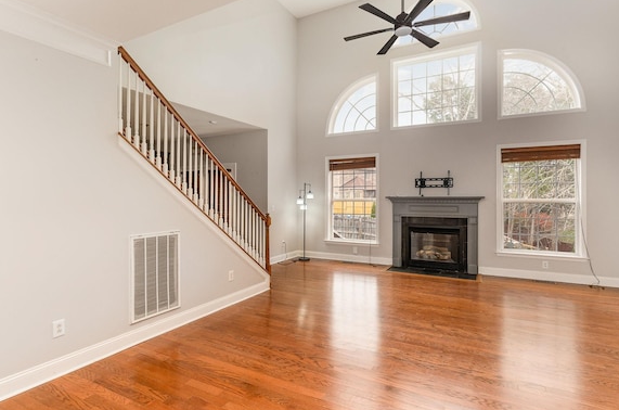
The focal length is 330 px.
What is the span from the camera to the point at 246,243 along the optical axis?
15.1ft

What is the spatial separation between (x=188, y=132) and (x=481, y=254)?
16.9 ft

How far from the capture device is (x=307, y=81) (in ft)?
24.5

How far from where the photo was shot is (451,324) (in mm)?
3552

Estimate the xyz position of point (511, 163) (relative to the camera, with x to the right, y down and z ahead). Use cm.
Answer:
(344, -71, 562)

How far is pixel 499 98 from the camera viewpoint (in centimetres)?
566

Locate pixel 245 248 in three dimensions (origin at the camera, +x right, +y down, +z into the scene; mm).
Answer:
(-879, 607, 4567)

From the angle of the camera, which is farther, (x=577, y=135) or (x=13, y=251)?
(x=577, y=135)

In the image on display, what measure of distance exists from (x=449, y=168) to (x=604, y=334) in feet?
11.2

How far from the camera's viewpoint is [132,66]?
3159mm

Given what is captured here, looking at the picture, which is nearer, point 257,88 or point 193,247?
point 193,247

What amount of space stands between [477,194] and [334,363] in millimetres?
4410

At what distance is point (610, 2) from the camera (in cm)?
490

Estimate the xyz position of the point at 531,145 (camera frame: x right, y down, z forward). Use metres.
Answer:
(3.64, -0.96, 5.40)

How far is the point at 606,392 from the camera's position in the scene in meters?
2.28

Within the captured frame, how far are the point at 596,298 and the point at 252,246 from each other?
15.5 ft

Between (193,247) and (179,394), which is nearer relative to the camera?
(179,394)

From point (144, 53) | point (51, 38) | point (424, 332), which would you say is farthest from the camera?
point (144, 53)

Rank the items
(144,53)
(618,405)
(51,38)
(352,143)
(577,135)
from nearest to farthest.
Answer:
(618,405) → (51,38) → (144,53) → (577,135) → (352,143)

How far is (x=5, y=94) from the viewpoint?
2331 mm

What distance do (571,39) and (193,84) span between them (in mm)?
5827

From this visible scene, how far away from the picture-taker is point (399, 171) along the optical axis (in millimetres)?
6477

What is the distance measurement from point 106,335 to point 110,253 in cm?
72
